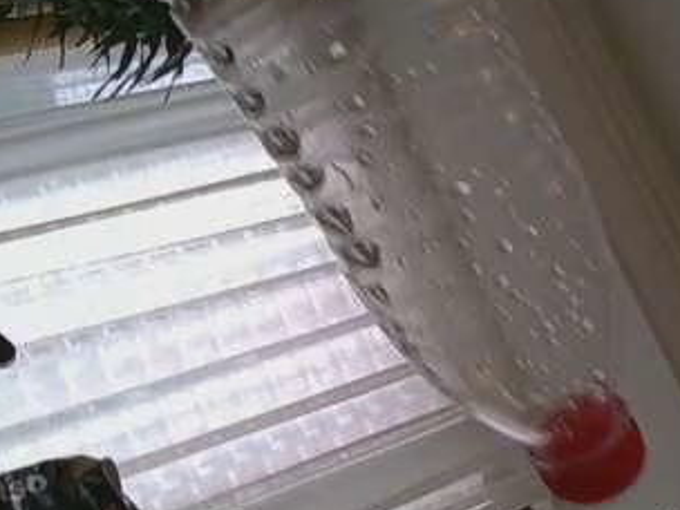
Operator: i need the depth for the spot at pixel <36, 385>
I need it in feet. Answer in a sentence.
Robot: The distance from the camera to the spot at pixel <36, 385> is 8.2 feet.
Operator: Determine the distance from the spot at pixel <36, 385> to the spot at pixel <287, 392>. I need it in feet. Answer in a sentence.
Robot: The real-world distance between the spot at pixel <36, 385> and the spot at pixel <287, 392> is approximately 2.3 feet.
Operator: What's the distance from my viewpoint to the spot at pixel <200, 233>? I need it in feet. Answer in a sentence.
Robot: The spot at pixel <200, 233> lies at roughly 9.3 feet from the camera.
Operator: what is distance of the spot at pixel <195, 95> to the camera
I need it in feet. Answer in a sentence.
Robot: The camera is separated from the spot at pixel <195, 95> by 10.0 feet.
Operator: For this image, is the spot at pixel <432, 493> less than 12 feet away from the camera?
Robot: Yes.
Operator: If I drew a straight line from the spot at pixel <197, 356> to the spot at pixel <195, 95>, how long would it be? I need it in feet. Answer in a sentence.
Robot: The spot at pixel <195, 95> lies at a distance from the spot at pixel <197, 356> of about 3.0 feet.
